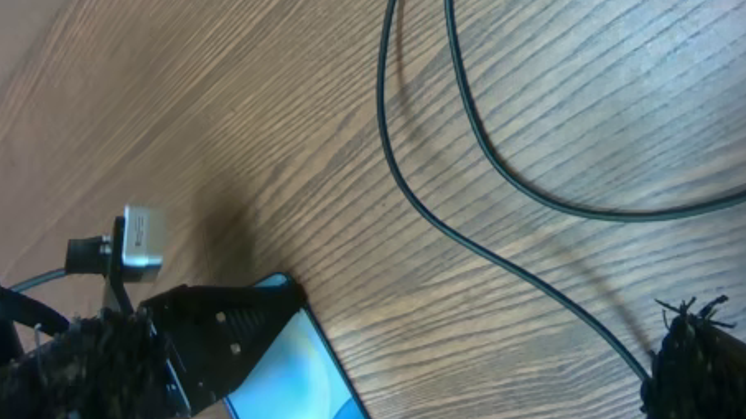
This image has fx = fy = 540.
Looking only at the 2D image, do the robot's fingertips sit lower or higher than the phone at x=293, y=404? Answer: In the 2D image, the robot's fingertips appear higher than the phone at x=293, y=404.
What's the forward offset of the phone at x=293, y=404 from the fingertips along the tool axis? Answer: The phone at x=293, y=404 is 19.7 centimeters ahead.
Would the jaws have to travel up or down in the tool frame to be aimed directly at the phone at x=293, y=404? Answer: To aim directly at the phone at x=293, y=404, the end effector must shift, in its own frame, down.
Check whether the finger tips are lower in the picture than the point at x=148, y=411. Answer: No.
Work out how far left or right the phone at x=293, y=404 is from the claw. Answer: 8.3 centimeters to the left to line up with the phone at x=293, y=404.
